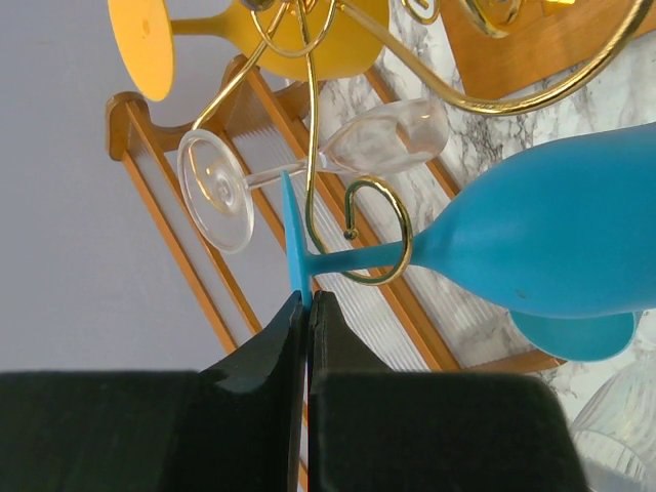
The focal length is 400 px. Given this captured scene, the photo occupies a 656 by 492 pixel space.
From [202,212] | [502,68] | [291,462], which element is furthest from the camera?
[502,68]

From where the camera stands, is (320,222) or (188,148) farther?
(320,222)

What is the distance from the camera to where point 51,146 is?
47.5 centimetres

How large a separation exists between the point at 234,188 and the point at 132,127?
12.21 inches

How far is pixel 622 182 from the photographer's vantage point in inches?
4.97

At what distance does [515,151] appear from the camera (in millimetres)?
435

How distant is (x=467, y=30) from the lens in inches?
15.96

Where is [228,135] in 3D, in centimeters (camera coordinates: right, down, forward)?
(-14.7, -16.4, 56.8)

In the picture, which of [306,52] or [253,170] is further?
[253,170]

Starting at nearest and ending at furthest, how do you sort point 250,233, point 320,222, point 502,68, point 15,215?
1. point 250,233
2. point 502,68
3. point 15,215
4. point 320,222

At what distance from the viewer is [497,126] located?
0.439 meters

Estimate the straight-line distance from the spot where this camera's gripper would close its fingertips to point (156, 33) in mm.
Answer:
170

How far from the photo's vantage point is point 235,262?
1.938 feet

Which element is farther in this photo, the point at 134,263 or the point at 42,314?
the point at 134,263

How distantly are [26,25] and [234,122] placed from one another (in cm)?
24.7

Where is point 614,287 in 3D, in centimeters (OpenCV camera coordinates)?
(9.4, 1.2, 13.2)

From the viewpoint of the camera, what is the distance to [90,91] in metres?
0.496

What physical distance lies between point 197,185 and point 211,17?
10.5 centimetres

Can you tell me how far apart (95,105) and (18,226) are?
0.173 m

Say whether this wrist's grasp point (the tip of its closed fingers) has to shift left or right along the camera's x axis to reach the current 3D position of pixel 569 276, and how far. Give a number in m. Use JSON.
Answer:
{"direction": "right", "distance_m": 0.088}

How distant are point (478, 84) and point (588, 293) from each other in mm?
347

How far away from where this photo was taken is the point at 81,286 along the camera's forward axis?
0.512 metres

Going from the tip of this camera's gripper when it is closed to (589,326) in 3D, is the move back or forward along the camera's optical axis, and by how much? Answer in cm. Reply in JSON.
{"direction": "forward", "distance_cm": 13.8}

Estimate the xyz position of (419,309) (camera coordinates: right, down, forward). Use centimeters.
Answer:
(13.3, 8.7, 60.8)

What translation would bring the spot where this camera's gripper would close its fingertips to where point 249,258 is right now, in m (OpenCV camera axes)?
(-0.119, -0.007, 0.468)

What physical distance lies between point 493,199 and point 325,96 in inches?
20.47

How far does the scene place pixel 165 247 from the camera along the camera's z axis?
0.577 metres
